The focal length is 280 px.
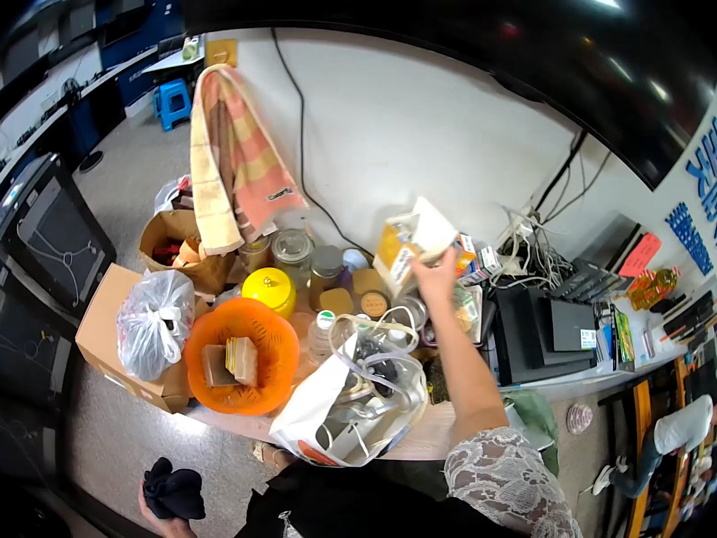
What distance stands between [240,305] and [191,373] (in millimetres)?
191

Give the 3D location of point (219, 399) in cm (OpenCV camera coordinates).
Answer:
(-27.9, 26.2, 45.8)

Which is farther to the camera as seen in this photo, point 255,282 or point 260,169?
point 255,282

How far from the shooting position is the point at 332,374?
1.399 ft

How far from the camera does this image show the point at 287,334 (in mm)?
553

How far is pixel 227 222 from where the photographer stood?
49.4cm

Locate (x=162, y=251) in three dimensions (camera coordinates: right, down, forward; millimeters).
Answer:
(-527, -52, 603)

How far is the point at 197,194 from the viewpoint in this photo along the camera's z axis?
0.45m

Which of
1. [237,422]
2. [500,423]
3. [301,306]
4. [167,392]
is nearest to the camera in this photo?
[500,423]

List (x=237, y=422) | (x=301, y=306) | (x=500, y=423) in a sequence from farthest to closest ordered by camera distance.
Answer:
1. (x=301, y=306)
2. (x=237, y=422)
3. (x=500, y=423)

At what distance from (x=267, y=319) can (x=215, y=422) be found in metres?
0.29

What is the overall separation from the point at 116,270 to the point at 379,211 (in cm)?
70.4

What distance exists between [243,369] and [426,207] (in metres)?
0.48

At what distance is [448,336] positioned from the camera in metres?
0.44

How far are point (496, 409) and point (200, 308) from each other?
2.074 feet

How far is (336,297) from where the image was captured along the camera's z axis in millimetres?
586

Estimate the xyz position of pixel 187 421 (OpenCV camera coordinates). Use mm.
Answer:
(-853, 759, 1026)

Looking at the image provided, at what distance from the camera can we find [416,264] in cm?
49.2

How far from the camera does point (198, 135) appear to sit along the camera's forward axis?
0.37 metres

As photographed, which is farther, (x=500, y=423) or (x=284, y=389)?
(x=284, y=389)

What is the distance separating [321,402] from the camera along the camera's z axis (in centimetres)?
37.6

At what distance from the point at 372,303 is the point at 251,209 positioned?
317 mm

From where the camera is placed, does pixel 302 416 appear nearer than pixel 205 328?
Yes
